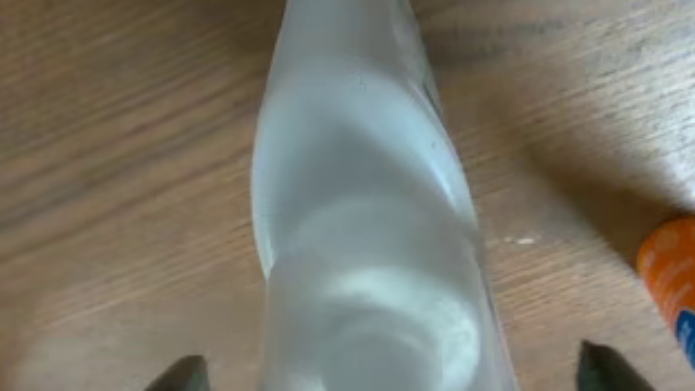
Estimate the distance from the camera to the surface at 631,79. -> The surface at 631,79 sits about 19.1cm away.
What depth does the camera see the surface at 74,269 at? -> Depth: 22.5cm.
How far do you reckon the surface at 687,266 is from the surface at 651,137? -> About 3.7cm apart.
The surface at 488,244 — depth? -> Its depth is about 21.9cm.
